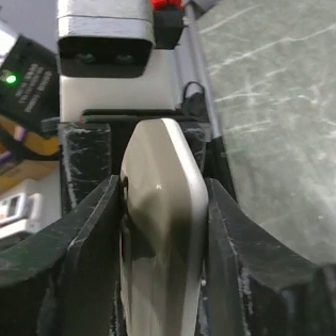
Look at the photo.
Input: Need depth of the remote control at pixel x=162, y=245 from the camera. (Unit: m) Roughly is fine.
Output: Roughly 0.12 meters from the viewpoint.
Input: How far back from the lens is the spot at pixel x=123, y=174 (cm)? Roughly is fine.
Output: About 14 centimeters from the camera.
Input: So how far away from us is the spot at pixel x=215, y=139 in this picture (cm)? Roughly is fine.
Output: The depth is 51 centimeters.
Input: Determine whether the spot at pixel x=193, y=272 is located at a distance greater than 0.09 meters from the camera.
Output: yes
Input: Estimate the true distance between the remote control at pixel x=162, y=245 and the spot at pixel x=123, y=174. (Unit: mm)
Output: About 33 millimeters.
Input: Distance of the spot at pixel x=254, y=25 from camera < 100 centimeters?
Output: yes
